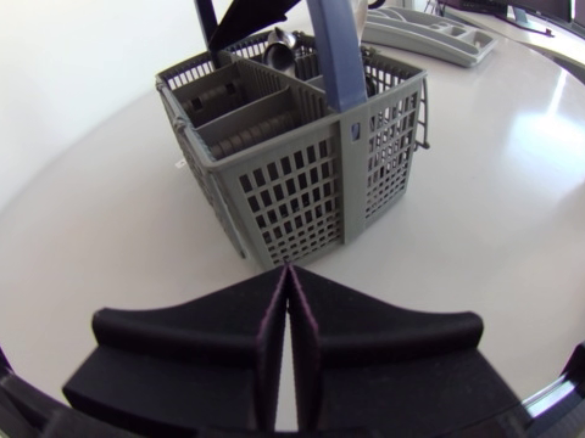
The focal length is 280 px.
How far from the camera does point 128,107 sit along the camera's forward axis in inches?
20.57

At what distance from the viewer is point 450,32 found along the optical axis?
1.567 feet

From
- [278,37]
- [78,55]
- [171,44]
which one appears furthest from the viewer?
[171,44]

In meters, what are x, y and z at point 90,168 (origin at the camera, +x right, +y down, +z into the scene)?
(-0.345, -0.080, 0.376)

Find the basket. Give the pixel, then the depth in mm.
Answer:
[299, 159], 144 mm

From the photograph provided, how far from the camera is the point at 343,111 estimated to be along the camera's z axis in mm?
136

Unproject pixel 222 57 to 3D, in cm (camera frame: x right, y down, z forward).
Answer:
(-7.7, -17.7, 26.0)

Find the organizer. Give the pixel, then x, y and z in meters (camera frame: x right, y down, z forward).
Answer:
[433,31], at (0.315, -0.406, 0.445)

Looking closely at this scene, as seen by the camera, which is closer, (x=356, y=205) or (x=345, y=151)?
(x=345, y=151)

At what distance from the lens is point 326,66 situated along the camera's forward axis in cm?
12.5

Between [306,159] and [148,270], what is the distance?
0.182 meters

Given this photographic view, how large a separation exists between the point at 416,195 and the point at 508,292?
12.2 cm

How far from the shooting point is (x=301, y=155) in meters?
0.140

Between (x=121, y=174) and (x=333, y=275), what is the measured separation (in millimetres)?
326

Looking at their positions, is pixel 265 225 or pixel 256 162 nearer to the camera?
pixel 256 162

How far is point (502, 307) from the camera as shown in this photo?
0.154 meters

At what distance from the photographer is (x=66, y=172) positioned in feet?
1.296

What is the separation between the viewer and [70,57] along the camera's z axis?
0.372 m

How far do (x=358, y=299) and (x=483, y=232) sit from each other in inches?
7.65
